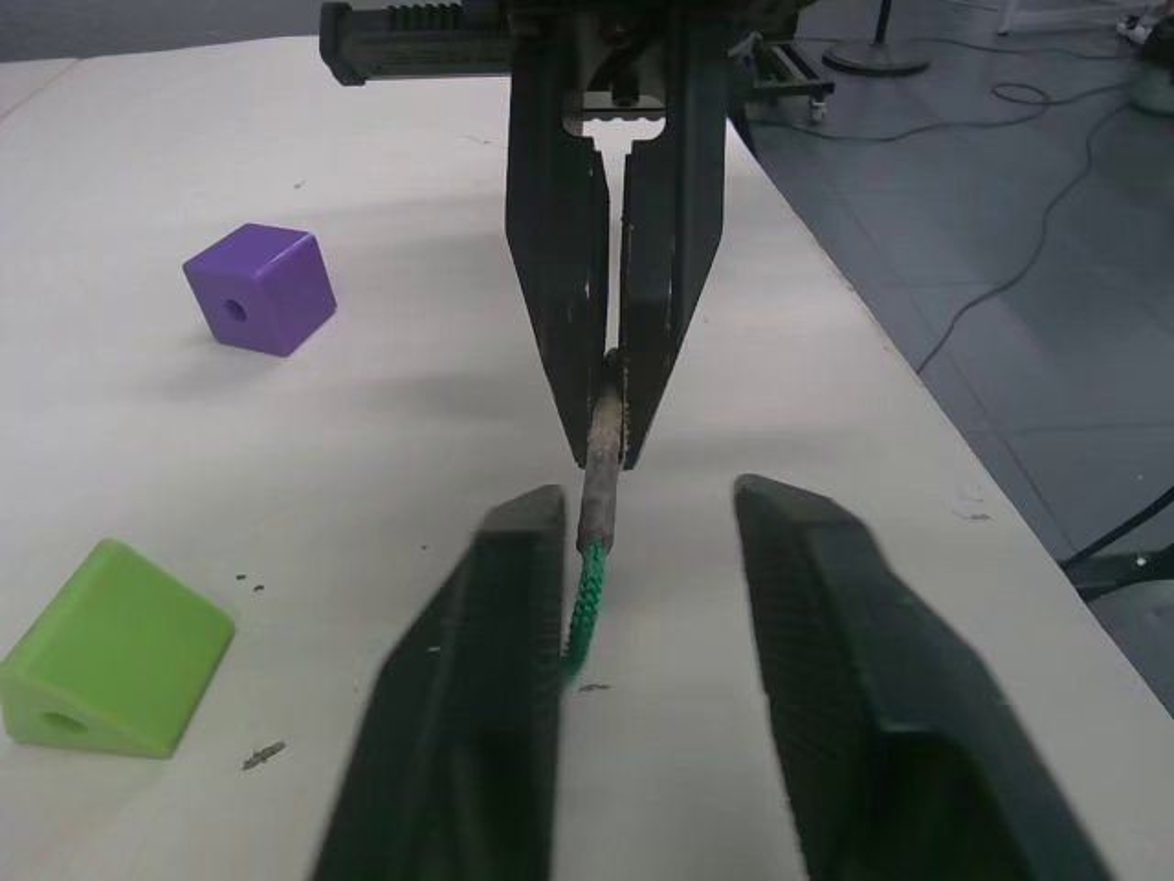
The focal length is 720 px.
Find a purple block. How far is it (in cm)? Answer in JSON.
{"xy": [263, 292], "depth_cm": 21.0}
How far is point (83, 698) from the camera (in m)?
0.12
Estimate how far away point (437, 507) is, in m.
0.17
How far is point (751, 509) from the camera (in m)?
0.09
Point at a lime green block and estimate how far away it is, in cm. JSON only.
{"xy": [107, 674], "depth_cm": 12.5}
